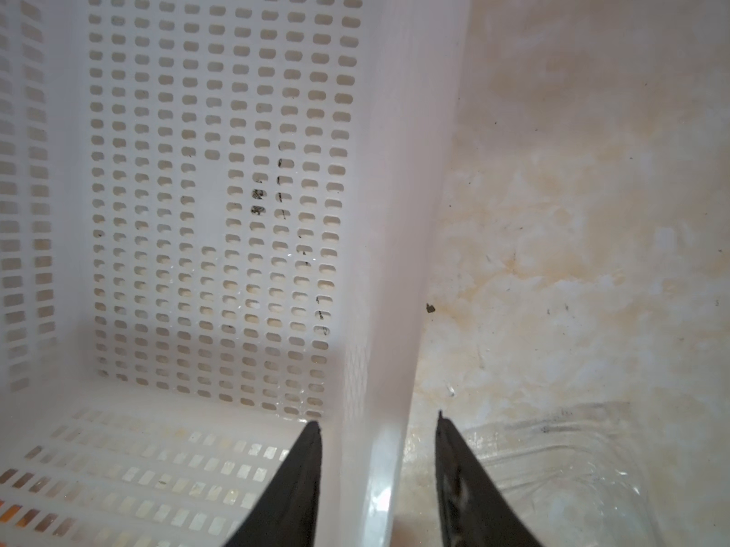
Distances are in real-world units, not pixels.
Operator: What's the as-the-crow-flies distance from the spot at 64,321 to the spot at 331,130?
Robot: About 23.5 centimetres.
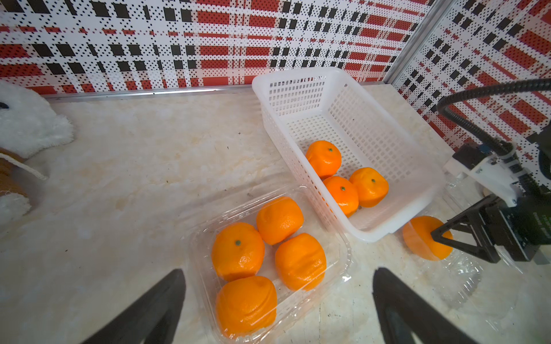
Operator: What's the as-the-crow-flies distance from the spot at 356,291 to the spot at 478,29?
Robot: About 74.5 centimetres.
